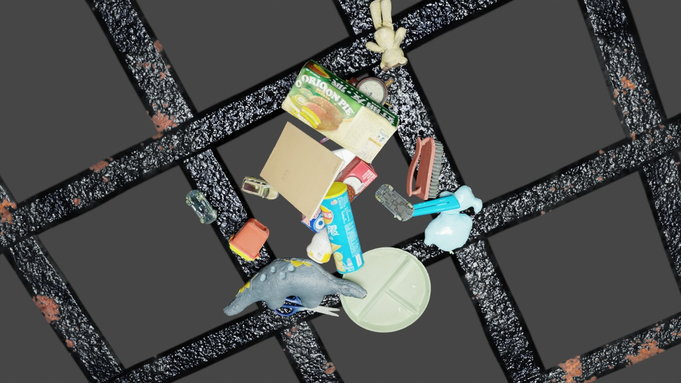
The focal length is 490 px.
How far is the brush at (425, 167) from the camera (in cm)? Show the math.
Edges: (430, 137), (420, 198)
Physical size parallel to the image plane ≈ 14.8 cm
Apparent size = sqrt((430 - 420)^2 + (198 - 137)^2) = 62 px
Distance = focal length * physical size / apparent size = 490 * 14.8 / 62 = 117.0 cm
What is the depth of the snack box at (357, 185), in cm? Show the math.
Edges: (358, 157), (315, 233)
Physical size parallel to the image plane ≈ 20.7 cm
Apparent size = sqrt((358 - 315)^2 + (233 - 157)^2) = 87 px
Distance = focal length * physical size / apparent size = 490 * 20.7 / 87 = 116.6 cm
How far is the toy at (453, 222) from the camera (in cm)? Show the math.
Edges: (467, 186), (440, 249)
Physical size parallel to the image plane ≈ 16.8 cm
Apparent size = sqrt((467 - 440)^2 + (249 - 186)^2) = 69 px
Distance = focal length * physical size / apparent size = 490 * 16.8 / 69 = 119.3 cm
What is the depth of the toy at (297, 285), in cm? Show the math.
Edges: (224, 307), (366, 296)
Physical size parallel to the image plane ≈ 34.7 cm
Apparent size = sqrt((366 - 224)^2 + (307 - 296)^2) = 142 px
Distance = focal length * physical size / apparent size = 490 * 34.7 / 142 = 119.7 cm
